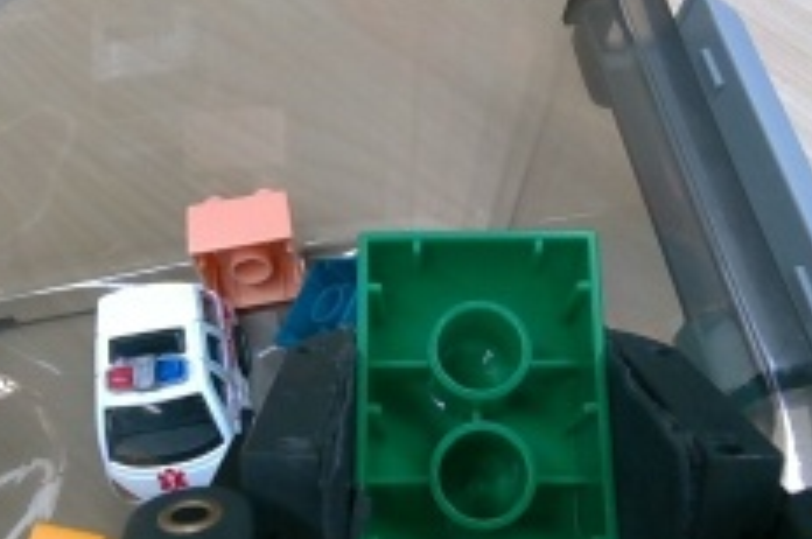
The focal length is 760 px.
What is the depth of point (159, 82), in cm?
29.7
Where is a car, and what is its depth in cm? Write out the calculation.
Location: (173, 404)
Edge pixels: (96, 392), (246, 392)
Size in pixels = 246 - 96 = 150 px
Real size ~ 4.2 cm
Distance from the camera = focal length * real size / size in pixels = 760 * 4.2 / 150 = 21.3 cm
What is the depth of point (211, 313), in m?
0.22
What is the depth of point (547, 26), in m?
0.17
